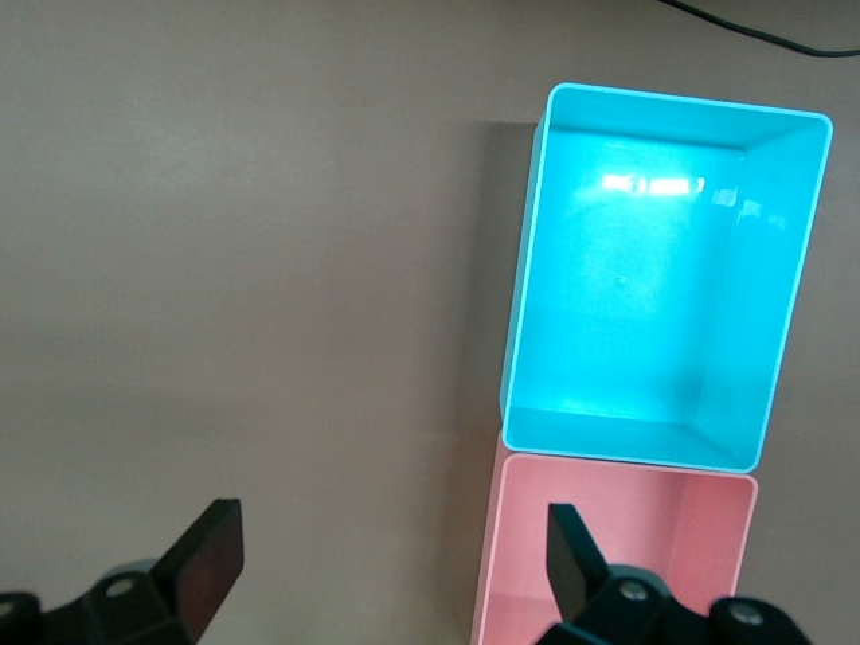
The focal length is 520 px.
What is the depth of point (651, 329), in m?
0.560
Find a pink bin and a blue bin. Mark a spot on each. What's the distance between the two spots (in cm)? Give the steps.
Pink bin: at (673, 523), depth ≈ 59.4 cm
Blue bin: at (669, 204), depth ≈ 53.9 cm
Gap across the image ≈ 35.5 cm
Depth gap = 59.4 - 53.9 = 5.5 cm
Total distance = √(gap across the image² + depth gap²) = √(35.5² + 5.5²) = 35.9 cm
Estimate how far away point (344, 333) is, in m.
0.559
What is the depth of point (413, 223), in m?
0.540
